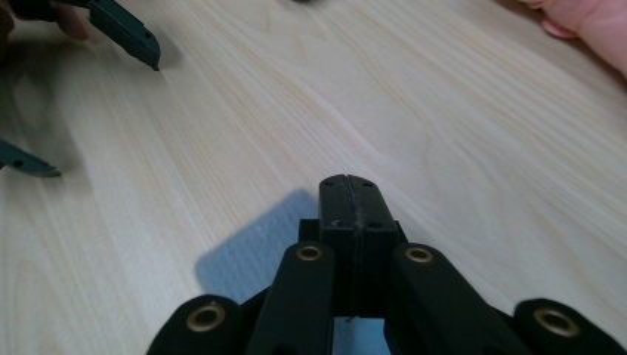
How far does the blue glove @ column 247, row 256 lie from the point of view of this shot?
[A] 0.280 m
[B] 0.136 m
[C] 0.574 m
[D] 0.066 m
[B] 0.136 m
Distance of the spot at pixel column 191, row 56 relative to the blue glove @ column 247, row 256?
[A] 0.134 m
[B] 0.190 m
[C] 0.379 m
[D] 0.268 m
[A] 0.134 m
Say the depth of the spot at pixel column 456, row 36.
[A] 0.059 m
[B] 0.181 m
[C] 0.103 m
[D] 0.317 m
[B] 0.181 m
